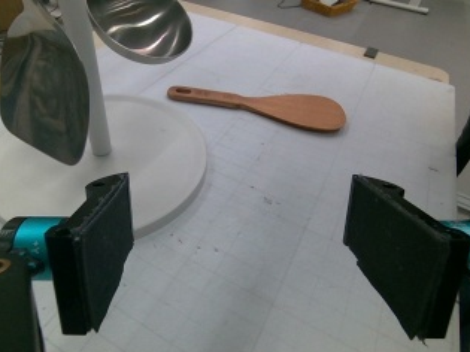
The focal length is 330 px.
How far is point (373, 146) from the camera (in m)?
0.37
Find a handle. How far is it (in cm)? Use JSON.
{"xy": [190, 94], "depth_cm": 40.6}
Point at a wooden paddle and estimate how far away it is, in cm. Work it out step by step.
Position in the image: (309, 112)
Opposite edges: (167, 92), (345, 117)
Size in the image = √((345 − 167)² + (117 − 92)²) = 180 px
Real size ≈ 22.0 cm
Depth = focal length × real size ÷ size in the image = 330 × 22.0 ÷ 180 = 40.3 cm
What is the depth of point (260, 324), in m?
0.22
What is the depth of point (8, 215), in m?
0.26
